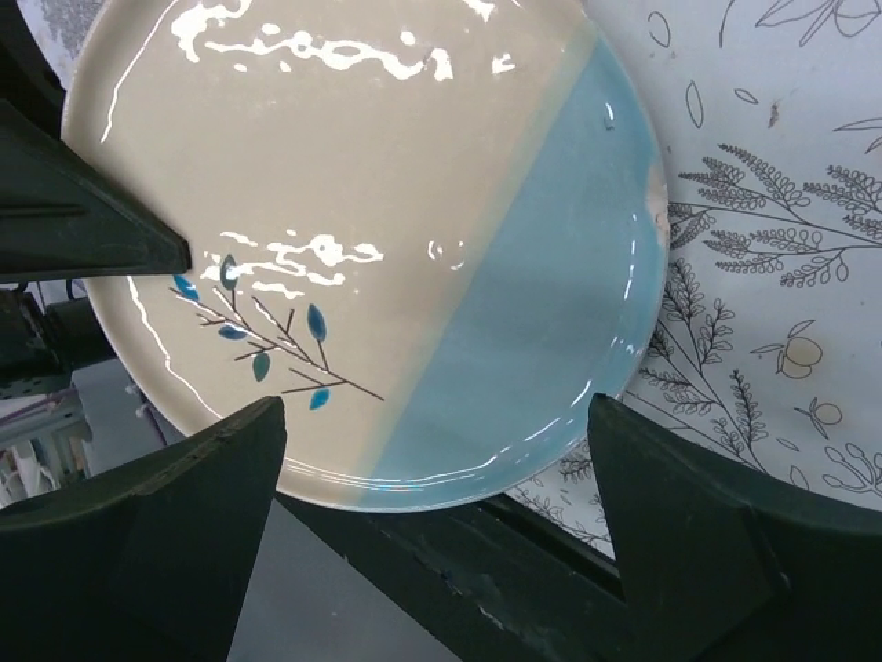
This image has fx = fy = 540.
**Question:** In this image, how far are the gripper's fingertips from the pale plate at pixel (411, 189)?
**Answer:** 75 millimeters.

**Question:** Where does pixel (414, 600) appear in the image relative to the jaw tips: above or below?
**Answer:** Below.

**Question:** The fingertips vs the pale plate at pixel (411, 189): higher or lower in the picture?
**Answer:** Lower.

